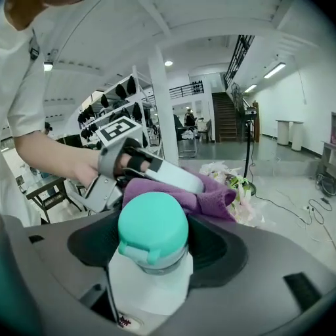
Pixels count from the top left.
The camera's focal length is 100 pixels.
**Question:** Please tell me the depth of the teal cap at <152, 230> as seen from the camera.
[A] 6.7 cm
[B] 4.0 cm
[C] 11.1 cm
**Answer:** A

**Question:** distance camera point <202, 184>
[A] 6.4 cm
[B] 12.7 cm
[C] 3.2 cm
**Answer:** B

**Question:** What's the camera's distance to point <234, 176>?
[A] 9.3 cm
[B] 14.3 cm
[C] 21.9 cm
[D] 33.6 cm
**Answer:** C

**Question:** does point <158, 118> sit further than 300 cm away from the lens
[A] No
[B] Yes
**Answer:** A

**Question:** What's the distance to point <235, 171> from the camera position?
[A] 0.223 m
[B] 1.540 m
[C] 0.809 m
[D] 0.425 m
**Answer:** A

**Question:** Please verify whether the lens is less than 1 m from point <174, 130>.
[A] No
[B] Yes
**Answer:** A

